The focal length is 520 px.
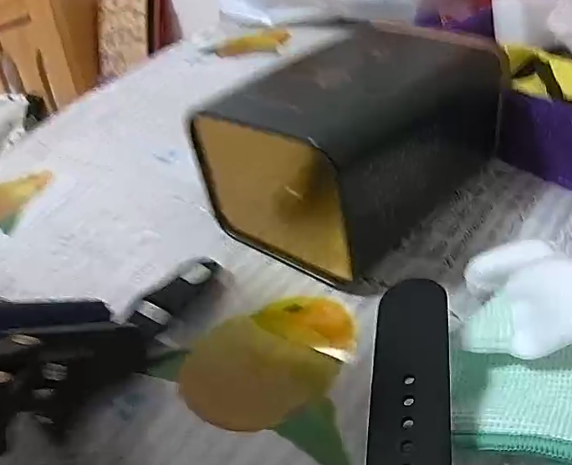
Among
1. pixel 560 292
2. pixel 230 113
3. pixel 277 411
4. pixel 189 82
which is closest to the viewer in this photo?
pixel 560 292

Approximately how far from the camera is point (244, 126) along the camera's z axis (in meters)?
0.177

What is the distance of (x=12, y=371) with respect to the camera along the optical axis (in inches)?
4.81

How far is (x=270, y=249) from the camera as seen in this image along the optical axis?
0.696 feet

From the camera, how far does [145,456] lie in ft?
0.490

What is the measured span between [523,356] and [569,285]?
24 mm

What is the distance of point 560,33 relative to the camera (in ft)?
0.958

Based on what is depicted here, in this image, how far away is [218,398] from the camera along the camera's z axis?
6.38 inches

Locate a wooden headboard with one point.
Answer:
(19,23)

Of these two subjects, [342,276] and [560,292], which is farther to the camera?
[342,276]

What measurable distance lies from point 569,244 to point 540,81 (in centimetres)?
12.5

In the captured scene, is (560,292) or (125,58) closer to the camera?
(560,292)

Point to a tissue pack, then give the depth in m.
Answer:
(570, 71), 0.272 m

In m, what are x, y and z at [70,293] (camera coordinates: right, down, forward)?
(-0.100, 0.023, 0.223)

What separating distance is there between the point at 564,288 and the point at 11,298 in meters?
0.240

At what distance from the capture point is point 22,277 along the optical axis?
24.3 centimetres

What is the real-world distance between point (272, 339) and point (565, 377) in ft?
0.327

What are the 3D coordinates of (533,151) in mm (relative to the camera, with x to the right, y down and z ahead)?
(114, -43, 226)

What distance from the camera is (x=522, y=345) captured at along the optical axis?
12.8cm
